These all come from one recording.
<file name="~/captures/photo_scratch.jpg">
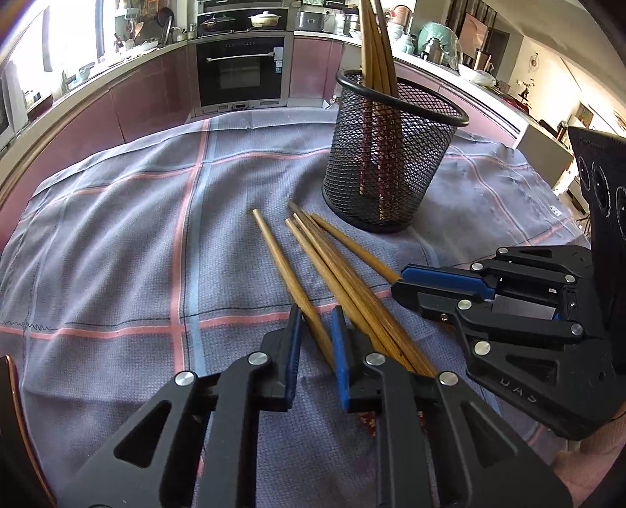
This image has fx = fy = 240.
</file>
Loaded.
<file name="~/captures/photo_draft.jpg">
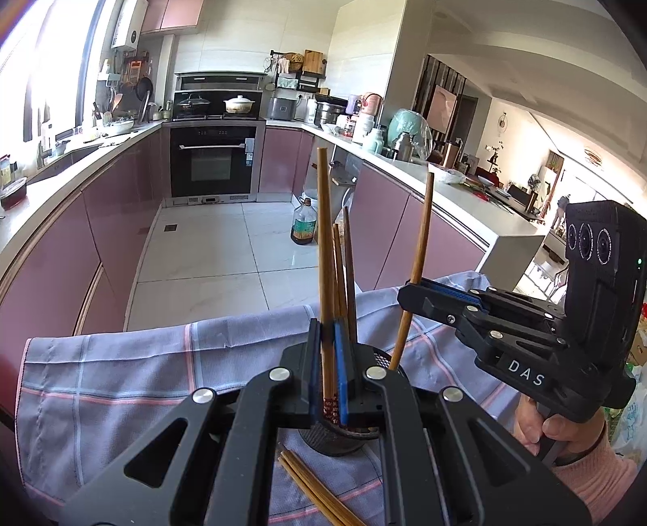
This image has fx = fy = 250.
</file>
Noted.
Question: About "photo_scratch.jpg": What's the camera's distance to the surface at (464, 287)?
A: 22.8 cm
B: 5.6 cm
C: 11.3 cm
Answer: C: 11.3 cm

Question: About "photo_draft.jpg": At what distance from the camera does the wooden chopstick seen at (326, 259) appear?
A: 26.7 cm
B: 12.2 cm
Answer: B: 12.2 cm

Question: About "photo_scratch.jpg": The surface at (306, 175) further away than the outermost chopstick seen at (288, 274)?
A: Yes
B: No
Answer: A: Yes

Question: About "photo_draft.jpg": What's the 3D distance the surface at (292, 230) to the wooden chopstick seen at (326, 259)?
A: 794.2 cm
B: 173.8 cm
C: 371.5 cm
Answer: B: 173.8 cm

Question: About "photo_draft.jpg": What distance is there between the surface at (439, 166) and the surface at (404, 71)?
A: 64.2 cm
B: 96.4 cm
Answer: B: 96.4 cm

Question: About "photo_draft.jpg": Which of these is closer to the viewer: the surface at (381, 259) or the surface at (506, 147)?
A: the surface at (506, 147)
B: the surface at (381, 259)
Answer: B: the surface at (381, 259)

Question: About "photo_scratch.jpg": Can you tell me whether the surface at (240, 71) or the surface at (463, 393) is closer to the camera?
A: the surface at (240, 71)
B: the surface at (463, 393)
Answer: B: the surface at (463, 393)

